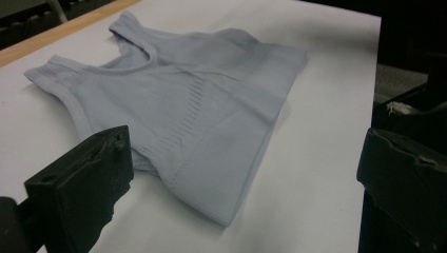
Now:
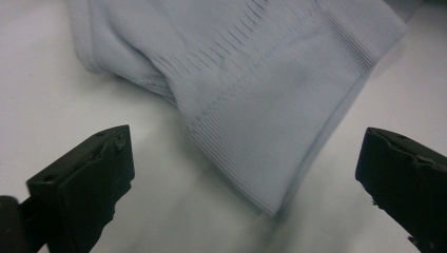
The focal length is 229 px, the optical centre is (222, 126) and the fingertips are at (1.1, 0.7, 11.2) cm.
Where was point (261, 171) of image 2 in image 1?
[216, 201]
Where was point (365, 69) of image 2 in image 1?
[268, 125]
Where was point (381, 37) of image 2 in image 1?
[272, 106]
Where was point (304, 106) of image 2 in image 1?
[236, 157]
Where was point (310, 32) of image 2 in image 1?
[230, 111]
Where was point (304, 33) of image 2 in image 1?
[226, 113]
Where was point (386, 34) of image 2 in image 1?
[274, 103]
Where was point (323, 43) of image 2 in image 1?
[240, 116]
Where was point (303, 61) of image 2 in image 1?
[229, 130]
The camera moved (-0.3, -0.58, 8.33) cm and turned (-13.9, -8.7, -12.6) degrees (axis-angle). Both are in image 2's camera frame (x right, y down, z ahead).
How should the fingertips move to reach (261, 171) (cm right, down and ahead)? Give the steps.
Match in image 1: (216, 201)
Lens distortion: small
Corrected for the turn = (216, 201) rotated by (13.9, 8.7, 12.6) degrees = (241, 144)
Parallax in y = 144 - 171 = -27 px
Pixels from centre = 144 - 126 = 18 px
Depth = (focal length * move down - pixels from centre * move ahead) / parallax = (229 * (-0.58) - 18 * 8.33) / (-27) = (-132.82 - 149.94) / (-27) = -282.76 / (-27) = 10.5 cm
Right of the camera = (x - centre x) * depth / focal length = (261 - 222) * 10.5 / 229 = 1.8 cm
Down from the camera = (y - centre y) * depth / focal length = (171 - 126) * 10.5 / 229 = 2.1 cm
From the fingertips = (right, down, depth) - fingertips = (1.8, 2.1, 10.5) - (1.1, 0.7, 11.2) = (0.7, 1.4, -0.7) cm
Between the fingers? maybe
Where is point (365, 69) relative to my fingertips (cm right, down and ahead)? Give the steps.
Match in image 1: (268, 125)
Lens distortion: small
Corrected for the turn = (268, 125) rotated by (13.9, 8.7, 12.6) degrees = (313, 82)
Parallax in x = 313 - 365 = -52 px
Pixels from centre = 313 - 222 = 91 px
Depth = (focal length * move right - pixels from centre * move ahead) / parallax = (229 * (-0.3) - 91 * 8.33) / (-52) = (-68.7 - 758.03) / (-52) = -826.73 / (-52) = 15.9 cm
Right of the camera = (x - centre x) * depth / focal length = (365 - 222) * 15.9 / 229 = 9.9 cm
Down from the camera = (y - centre y) * depth / focal length = (69 - 126) * 15.9 / 229 = -4.0 cm
From the fingertips = (right, down, depth) - fingertips = (9.9, -4.0, 15.9) - (1.1, 0.7, 11.2) = (8.8, -4.7, 4.7) cm
Between the fingers? no
